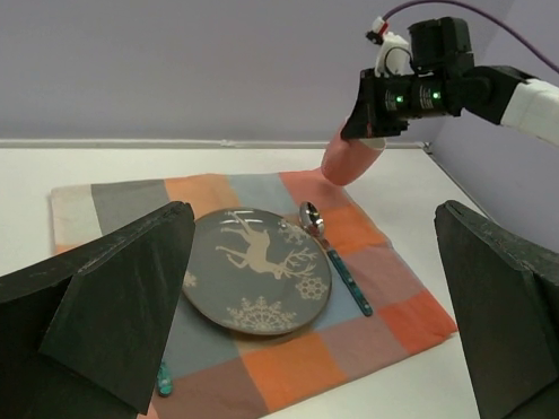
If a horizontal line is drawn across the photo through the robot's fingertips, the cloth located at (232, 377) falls below it.
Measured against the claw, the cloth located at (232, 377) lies left.
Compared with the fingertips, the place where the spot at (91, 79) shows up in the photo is higher.
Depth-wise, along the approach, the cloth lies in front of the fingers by 1.4 inches.
